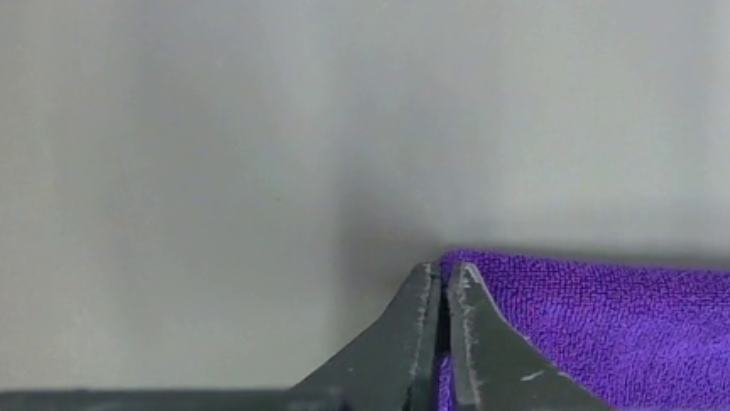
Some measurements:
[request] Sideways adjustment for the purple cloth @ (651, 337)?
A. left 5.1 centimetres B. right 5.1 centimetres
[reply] B. right 5.1 centimetres
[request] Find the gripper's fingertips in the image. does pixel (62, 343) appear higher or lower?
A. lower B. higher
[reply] A. lower
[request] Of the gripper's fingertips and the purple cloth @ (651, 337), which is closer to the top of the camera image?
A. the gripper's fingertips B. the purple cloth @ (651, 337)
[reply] A. the gripper's fingertips
